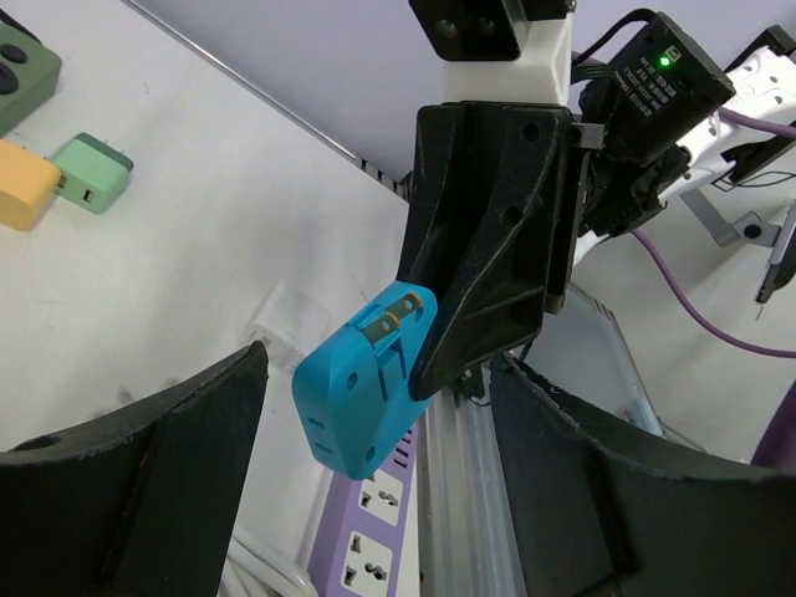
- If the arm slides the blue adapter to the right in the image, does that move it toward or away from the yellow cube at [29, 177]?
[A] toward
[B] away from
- [B]
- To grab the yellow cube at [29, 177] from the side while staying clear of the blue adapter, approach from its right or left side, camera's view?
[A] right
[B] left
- [B]
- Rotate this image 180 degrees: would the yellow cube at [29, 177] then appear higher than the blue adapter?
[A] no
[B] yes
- [A]
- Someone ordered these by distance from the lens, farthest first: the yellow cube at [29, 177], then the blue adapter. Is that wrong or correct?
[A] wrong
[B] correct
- [B]
